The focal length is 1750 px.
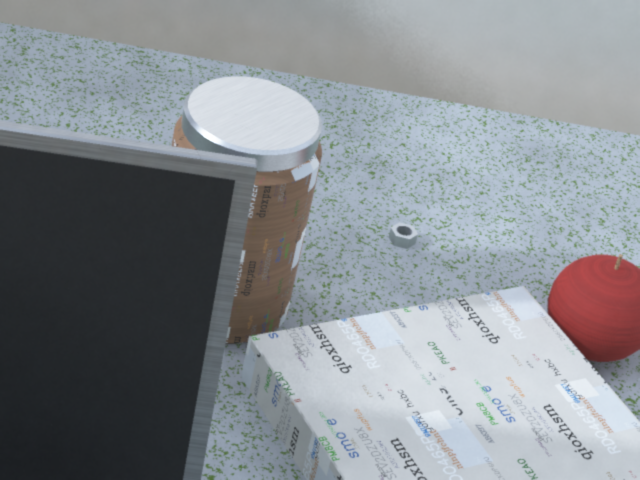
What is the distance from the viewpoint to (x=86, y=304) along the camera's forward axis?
839mm

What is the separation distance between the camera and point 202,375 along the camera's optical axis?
0.861m

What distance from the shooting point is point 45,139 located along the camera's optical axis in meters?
0.797

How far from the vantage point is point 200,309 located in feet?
2.764

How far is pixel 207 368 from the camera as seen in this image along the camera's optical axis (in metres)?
0.859

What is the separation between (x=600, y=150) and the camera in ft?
4.252

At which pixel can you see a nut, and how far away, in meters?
(403,235), 1.149 meters

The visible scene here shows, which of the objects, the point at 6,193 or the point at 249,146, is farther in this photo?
the point at 249,146

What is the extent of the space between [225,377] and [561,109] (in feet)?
1.634

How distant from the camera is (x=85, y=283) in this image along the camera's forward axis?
2.736 feet

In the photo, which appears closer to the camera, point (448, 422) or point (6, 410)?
point (6, 410)

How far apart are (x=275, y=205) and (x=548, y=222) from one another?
0.960ft

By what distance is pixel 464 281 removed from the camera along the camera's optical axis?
113.5 cm

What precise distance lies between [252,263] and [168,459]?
0.510 feet

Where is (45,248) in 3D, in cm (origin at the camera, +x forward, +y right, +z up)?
(82.4, -12.9, -0.4)

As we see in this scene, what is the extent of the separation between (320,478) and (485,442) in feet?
0.309

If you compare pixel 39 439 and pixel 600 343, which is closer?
pixel 39 439

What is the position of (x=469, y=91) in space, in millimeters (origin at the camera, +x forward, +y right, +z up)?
(1400, 120, 119)
